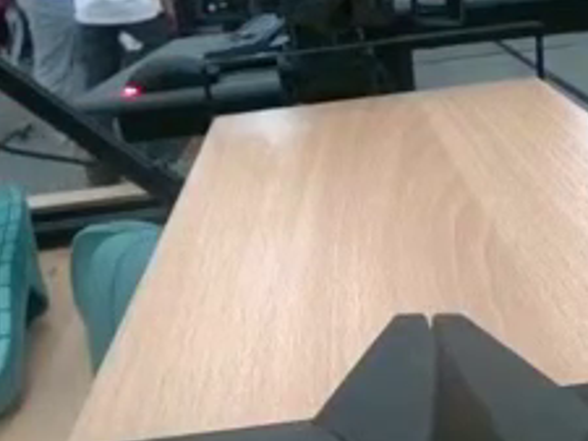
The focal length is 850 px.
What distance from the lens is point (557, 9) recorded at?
1001 millimetres

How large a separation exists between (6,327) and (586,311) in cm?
41.7

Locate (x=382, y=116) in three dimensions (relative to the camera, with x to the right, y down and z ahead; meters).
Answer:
(0.049, -0.056, 0.452)

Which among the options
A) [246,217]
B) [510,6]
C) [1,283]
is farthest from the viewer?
[510,6]

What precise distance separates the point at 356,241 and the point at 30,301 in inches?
16.18

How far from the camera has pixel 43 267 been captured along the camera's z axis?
2.457ft

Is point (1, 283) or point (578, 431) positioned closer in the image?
point (578, 431)

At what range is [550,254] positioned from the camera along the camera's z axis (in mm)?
244

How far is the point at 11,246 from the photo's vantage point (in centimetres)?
61.0

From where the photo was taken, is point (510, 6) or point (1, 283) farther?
point (510, 6)

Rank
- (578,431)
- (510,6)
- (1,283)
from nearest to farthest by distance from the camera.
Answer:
(578,431)
(1,283)
(510,6)

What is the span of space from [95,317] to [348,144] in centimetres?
17.7

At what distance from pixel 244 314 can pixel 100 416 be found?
0.179 ft

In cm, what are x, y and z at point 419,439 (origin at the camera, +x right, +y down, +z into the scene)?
(1.1, 1.8, 7.0)

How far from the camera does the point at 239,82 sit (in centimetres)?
109.3

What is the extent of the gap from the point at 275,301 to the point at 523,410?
167mm

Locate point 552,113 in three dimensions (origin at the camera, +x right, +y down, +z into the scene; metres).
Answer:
(0.129, -0.053, 0.409)

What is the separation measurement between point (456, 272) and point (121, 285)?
0.844 ft

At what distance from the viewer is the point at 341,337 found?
0.700ft

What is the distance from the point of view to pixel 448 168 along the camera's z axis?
34.6cm

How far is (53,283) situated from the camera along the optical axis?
70.5cm

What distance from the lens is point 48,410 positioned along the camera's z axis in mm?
512
